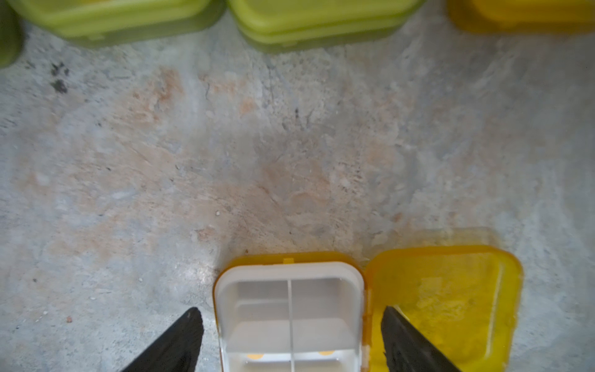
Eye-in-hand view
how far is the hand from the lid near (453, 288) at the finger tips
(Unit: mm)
around 87 mm
